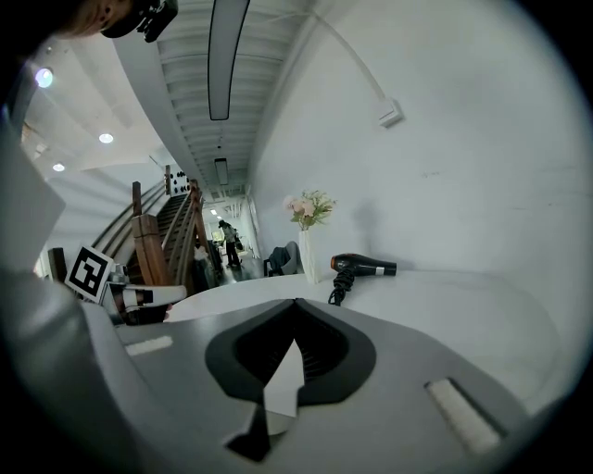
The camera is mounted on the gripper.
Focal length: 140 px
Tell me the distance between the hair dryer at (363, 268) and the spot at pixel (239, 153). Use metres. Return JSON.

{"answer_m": 2.95}

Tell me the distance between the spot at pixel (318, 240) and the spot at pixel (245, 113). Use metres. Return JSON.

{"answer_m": 1.91}

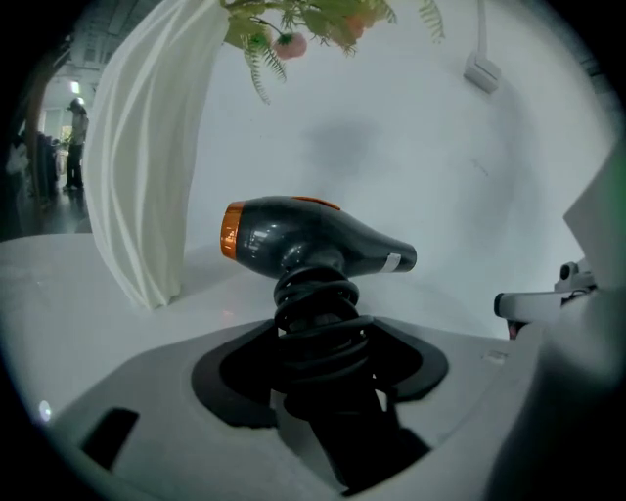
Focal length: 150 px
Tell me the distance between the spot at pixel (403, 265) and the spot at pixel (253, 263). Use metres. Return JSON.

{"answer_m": 0.17}

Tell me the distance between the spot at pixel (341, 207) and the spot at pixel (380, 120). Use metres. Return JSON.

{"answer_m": 0.22}

